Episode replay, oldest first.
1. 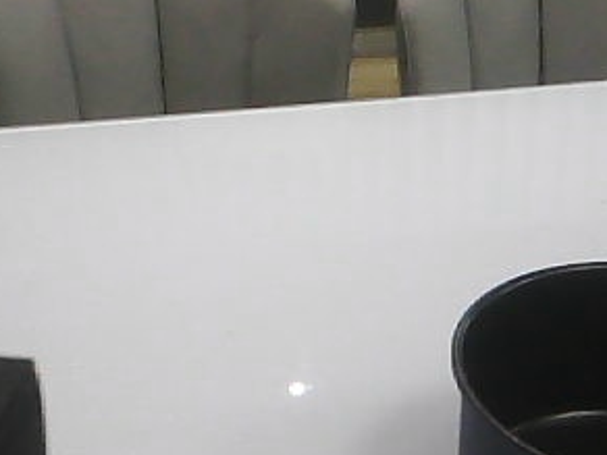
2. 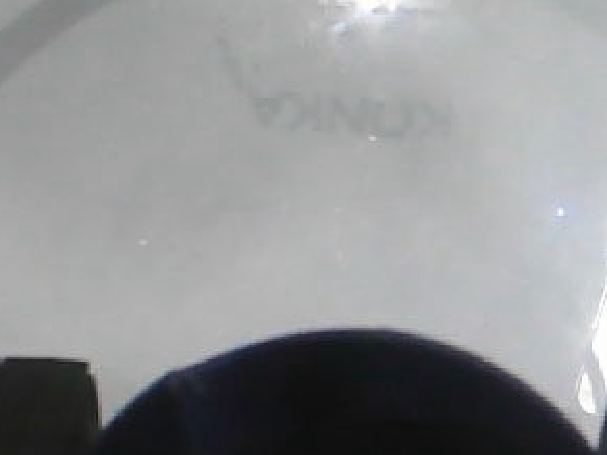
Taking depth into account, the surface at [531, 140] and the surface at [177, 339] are 69 mm apart.
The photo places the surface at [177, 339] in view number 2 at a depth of 179 mm.
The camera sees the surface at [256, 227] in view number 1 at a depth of 729 mm.
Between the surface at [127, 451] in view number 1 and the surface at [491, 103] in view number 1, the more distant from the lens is the surface at [491, 103] in view number 1.
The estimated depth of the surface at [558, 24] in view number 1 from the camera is 1421 mm.
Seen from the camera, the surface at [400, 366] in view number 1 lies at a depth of 567 mm.
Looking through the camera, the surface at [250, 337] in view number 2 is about 178 mm away.
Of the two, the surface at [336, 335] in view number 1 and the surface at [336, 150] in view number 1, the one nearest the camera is the surface at [336, 335] in view number 1.
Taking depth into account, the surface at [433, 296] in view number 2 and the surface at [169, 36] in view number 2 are 62 mm apart.
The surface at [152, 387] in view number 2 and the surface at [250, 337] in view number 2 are 62 mm apart.
